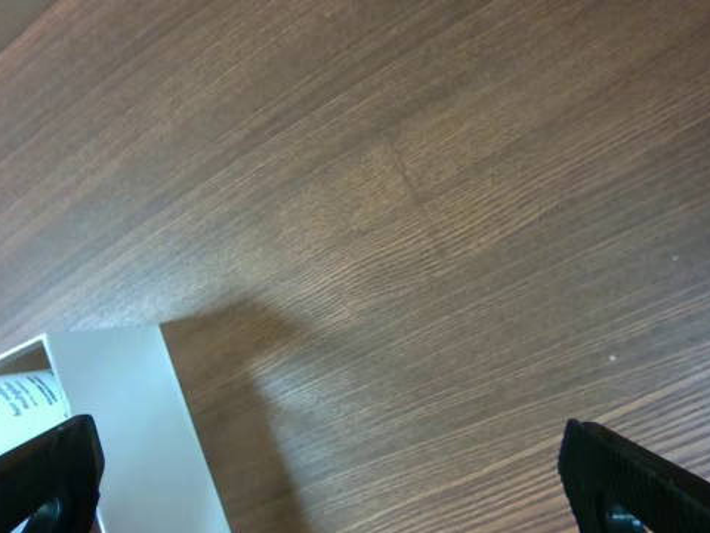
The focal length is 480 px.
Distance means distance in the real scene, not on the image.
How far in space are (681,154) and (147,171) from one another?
0.38 meters

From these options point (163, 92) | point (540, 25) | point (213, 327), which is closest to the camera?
point (540, 25)

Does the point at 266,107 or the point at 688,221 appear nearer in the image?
the point at 688,221

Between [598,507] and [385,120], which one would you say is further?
[385,120]

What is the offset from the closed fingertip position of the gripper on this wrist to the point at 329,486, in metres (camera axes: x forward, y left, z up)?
(0.233, 0.015, -0.116)

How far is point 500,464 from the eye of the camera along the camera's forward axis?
0.30 meters

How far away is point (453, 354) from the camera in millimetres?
312

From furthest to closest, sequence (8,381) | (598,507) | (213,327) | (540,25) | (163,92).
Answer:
(163,92), (213,327), (540,25), (8,381), (598,507)

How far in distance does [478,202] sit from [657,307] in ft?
0.40

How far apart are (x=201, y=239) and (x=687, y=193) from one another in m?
0.32

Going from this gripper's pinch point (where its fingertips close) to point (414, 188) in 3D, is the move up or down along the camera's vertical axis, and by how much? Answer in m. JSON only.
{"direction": "up", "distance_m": 0.087}

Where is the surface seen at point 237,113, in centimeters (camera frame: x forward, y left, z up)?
(36.6, 9.1, 11.8)

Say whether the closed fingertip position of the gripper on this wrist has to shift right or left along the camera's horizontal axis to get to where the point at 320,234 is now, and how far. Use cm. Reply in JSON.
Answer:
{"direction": "left", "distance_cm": 2.2}

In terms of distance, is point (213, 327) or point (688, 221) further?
point (213, 327)

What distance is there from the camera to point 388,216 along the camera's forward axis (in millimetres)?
329

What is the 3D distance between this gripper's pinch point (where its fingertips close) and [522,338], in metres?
0.23

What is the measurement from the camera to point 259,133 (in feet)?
1.18

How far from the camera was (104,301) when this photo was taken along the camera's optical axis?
15.29 inches

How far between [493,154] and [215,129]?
0.688 feet

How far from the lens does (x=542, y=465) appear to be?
29.4cm

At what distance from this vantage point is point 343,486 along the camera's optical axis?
0.33m

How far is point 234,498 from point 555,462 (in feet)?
0.73

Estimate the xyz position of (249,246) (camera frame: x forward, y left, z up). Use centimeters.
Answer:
(35.6, 7.9, 1.5)

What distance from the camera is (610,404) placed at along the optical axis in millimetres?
286

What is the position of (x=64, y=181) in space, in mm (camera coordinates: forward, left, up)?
(408, 253, 74)

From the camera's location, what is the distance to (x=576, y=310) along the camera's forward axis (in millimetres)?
294

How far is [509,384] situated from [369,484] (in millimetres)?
115
